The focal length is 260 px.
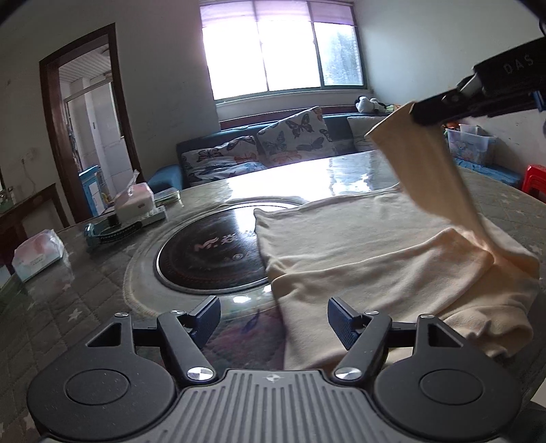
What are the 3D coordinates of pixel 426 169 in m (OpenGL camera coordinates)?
(0.125, 0.059, -0.178)

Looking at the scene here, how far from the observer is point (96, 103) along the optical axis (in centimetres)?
310.1

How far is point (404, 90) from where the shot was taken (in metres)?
2.272

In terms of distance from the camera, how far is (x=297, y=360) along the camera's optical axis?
157mm

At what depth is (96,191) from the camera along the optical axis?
9.187ft

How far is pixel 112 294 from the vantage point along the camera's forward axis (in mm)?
273

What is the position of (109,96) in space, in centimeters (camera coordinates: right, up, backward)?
(-282.7, 244.4, -309.8)

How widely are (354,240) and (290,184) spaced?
273 mm

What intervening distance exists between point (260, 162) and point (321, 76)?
68.47 inches

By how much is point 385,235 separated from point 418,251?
0.177 ft

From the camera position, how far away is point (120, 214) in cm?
45.6

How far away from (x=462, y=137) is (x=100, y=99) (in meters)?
5.083

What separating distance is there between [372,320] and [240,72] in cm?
313.2

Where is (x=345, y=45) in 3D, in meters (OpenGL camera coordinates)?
(0.944, 2.624, -2.564)

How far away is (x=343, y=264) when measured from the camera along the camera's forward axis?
0.242 m

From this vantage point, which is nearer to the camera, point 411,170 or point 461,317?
point 461,317

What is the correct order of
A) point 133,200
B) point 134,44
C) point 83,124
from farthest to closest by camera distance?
point 83,124, point 134,44, point 133,200

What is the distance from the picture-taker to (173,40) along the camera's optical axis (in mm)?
1549

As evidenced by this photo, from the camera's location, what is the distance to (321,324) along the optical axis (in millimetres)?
181

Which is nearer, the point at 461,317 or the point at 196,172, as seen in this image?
the point at 461,317

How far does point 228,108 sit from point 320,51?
4.774 feet

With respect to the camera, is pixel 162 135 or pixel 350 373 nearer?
pixel 350 373

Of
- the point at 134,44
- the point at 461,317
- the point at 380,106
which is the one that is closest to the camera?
the point at 461,317
